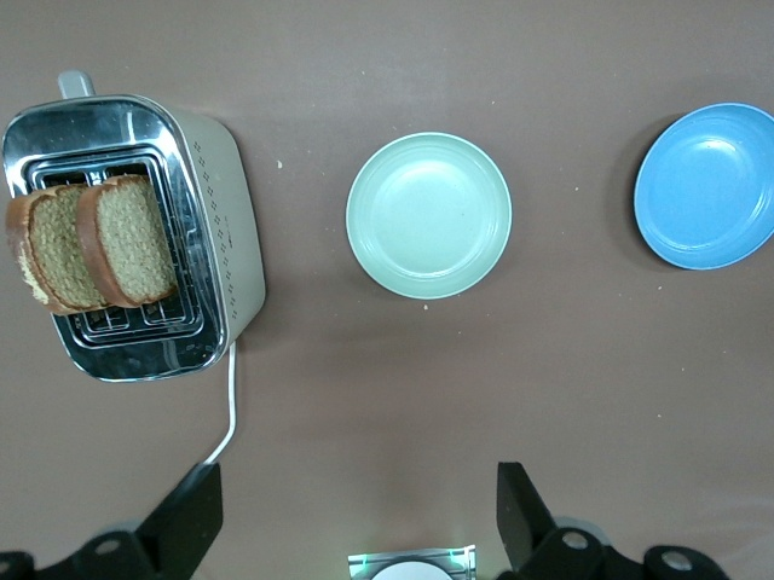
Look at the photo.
Question: Can you estimate how wide the toaster slice at column 127, row 256 actually is?
[A] 0.13 metres
[B] 0.07 metres
Answer: B

Question: the blue plate at column 705, row 181 vs the toaster slice at column 127, row 256, which is further away
[A] the blue plate
[B] the toaster slice
Answer: A

Question: What is the length of the toaster slice at column 127, row 256 at its widest or tallest, whichever is longer?
[A] 0.19 metres
[B] 0.10 metres
[C] 0.06 metres
[D] 0.34 metres
Answer: B

